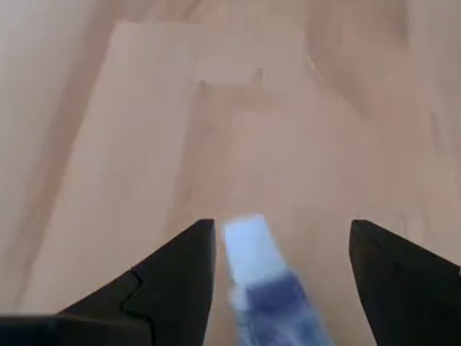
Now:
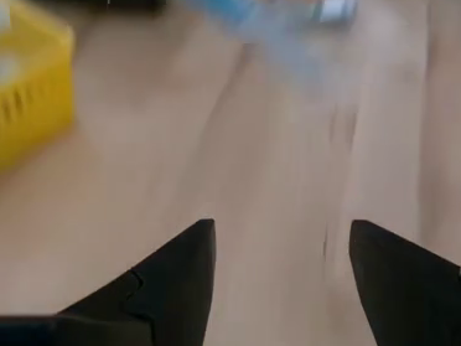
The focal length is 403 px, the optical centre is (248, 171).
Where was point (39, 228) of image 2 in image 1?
out of view
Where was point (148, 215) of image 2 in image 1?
out of view
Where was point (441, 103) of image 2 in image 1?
out of view
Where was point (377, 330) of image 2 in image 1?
on the gripper
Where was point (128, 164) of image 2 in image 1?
out of view
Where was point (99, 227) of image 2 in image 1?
out of view
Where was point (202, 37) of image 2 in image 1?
out of view
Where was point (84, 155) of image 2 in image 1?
out of view
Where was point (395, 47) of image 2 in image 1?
out of view
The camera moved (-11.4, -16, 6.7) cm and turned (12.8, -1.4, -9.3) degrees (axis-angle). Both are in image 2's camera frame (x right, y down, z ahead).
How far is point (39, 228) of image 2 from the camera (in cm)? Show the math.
Match in image 1: out of view, so can't triangulate
Estimated depth ~ 21.0 cm
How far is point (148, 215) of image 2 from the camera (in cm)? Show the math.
Match in image 1: out of view, so can't triangulate
Estimated depth ~ 21.7 cm
